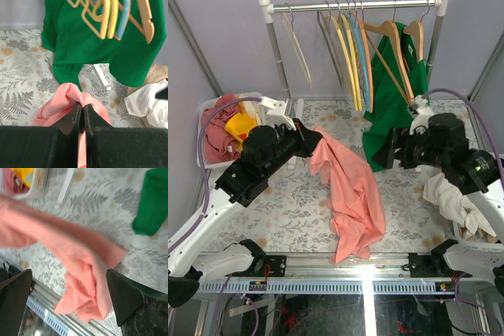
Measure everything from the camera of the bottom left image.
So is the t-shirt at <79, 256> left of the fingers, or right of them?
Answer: right
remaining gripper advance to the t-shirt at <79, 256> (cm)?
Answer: 10.0 cm
